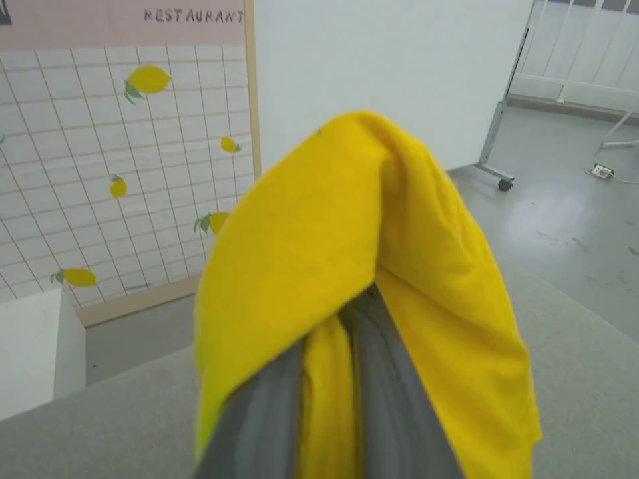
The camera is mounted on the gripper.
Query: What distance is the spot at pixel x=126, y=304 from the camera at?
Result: 0.802 m
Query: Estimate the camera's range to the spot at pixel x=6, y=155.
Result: 0.516 m
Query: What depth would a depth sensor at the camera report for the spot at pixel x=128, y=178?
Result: 0.642 m
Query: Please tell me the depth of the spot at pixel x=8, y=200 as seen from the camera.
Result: 0.552 m
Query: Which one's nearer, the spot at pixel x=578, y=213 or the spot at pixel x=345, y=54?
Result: the spot at pixel x=345, y=54
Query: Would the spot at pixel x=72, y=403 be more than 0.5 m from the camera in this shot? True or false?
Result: false
